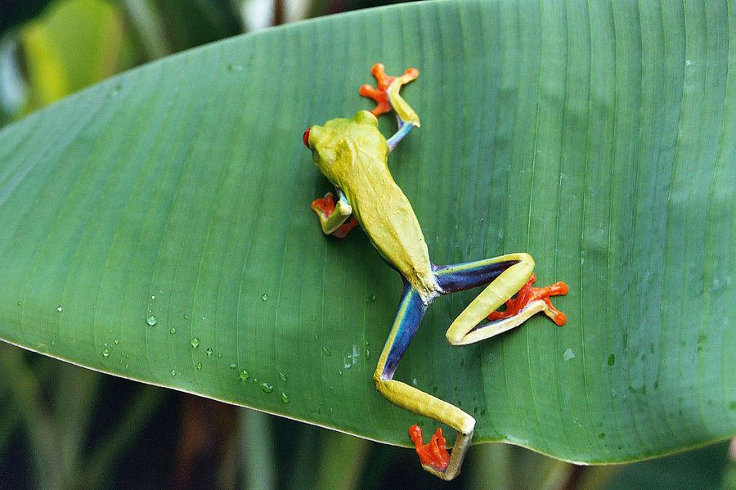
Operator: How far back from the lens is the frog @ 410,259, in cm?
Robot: 20.8 centimetres from the camera.
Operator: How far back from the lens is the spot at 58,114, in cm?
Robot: 23.0 centimetres from the camera.
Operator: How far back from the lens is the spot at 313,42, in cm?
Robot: 22.4 centimetres from the camera.
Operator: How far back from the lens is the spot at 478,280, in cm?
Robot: 20.8 centimetres from the camera.
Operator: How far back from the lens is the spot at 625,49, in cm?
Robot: 20.6 centimetres from the camera.
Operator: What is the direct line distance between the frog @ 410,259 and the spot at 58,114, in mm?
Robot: It's about 112 millimetres.
